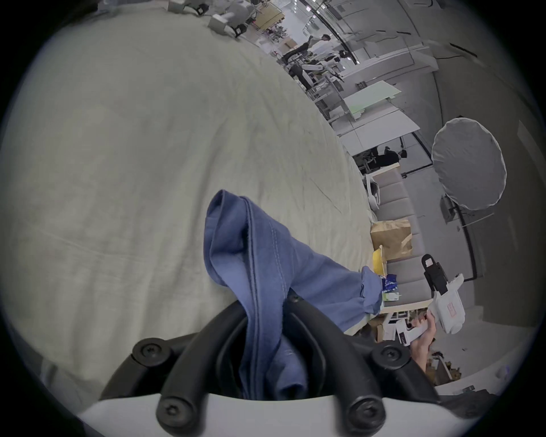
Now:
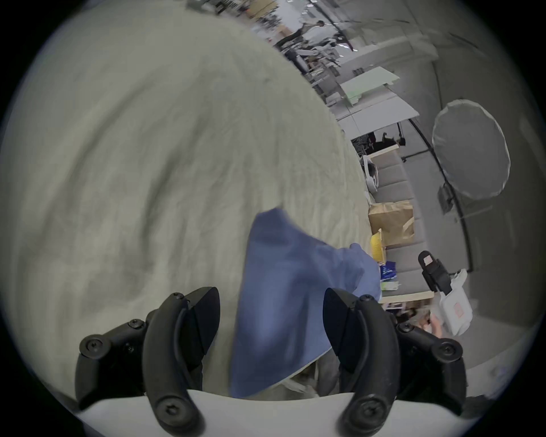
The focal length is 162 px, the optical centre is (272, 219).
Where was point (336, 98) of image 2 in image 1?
[340, 112]
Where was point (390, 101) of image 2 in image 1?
[392, 115]
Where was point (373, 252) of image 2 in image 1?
[374, 267]
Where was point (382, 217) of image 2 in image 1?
[382, 234]
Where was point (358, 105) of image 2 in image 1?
[361, 120]
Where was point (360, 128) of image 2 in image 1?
[363, 143]
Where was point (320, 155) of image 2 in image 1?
[329, 191]
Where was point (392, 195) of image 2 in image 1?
[393, 212]
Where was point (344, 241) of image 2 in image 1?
[348, 262]
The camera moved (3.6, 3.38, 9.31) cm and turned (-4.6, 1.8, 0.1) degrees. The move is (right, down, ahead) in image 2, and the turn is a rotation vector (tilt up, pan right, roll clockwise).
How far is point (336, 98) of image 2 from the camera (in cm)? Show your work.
Same point in image 1: (340, 112)
Lens distortion: too large to triangulate
Estimated depth ~ 322.2 cm
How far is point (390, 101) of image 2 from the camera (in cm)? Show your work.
Same point in image 1: (392, 115)
Lens distortion: too large to triangulate
Estimated depth ~ 211.3 cm
